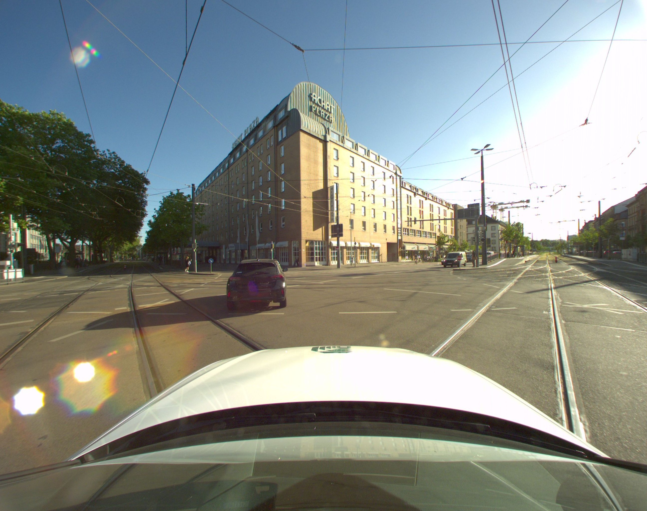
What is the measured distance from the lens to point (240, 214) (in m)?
51.3

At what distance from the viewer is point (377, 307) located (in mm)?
6963

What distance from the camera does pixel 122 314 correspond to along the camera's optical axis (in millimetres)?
7037

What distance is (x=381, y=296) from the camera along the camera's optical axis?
8.75 metres

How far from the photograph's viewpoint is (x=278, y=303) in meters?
7.08

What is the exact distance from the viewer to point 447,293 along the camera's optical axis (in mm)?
8978

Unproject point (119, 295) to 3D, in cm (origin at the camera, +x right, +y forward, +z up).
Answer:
(-929, 1079, -183)

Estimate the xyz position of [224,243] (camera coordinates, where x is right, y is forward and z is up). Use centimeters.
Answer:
(-2580, 6015, 261)

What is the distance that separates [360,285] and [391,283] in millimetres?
1734

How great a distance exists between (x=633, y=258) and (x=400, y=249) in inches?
1370

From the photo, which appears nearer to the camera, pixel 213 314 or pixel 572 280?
pixel 213 314

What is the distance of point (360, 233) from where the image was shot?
44.2m

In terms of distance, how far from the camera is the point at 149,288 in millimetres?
13835

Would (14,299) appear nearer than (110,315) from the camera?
No

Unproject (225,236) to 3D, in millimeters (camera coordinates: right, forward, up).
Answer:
(-24993, 59178, 4153)

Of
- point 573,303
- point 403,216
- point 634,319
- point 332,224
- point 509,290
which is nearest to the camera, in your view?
point 634,319

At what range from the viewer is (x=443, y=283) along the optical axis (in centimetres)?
1217

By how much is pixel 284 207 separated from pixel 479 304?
3342 centimetres

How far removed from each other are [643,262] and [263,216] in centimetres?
4707

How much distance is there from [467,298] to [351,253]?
104 ft

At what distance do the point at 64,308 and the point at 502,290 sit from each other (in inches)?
629

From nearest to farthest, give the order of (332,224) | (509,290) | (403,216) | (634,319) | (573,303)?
(634,319) < (573,303) < (509,290) < (332,224) < (403,216)

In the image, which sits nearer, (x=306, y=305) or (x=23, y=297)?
(x=306, y=305)
